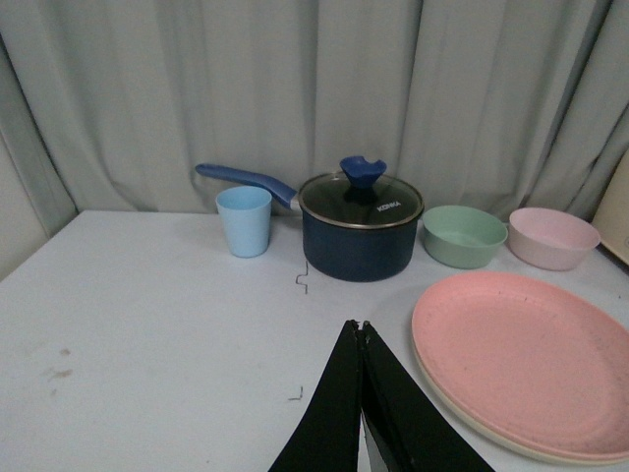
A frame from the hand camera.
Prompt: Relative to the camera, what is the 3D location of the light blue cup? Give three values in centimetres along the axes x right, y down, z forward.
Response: (-10.0, -6.3, 57.9)

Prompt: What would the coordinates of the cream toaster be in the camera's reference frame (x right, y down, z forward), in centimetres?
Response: (44.2, -3.1, 57.9)

